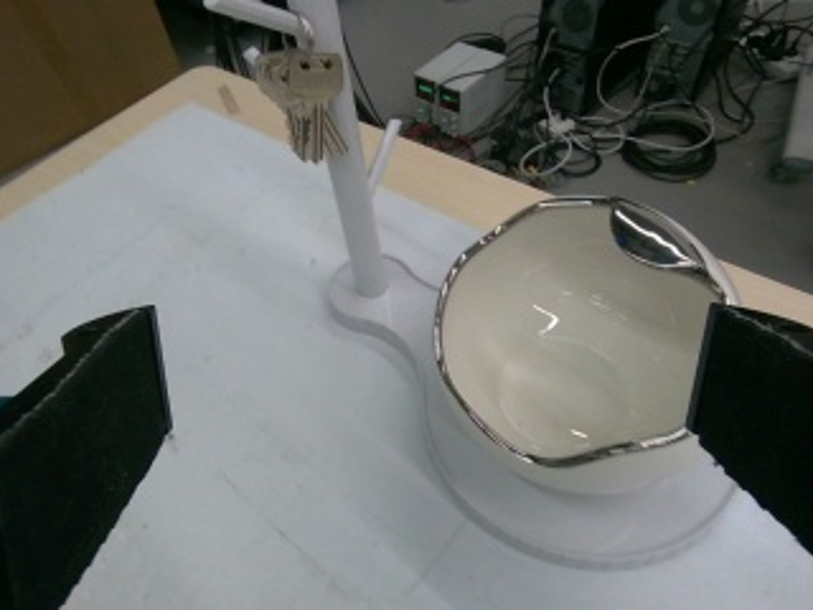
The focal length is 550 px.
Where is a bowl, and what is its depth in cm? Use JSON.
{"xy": [580, 291], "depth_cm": 29.5}
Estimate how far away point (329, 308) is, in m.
0.38
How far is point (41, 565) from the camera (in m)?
0.06
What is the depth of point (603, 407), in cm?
29.3
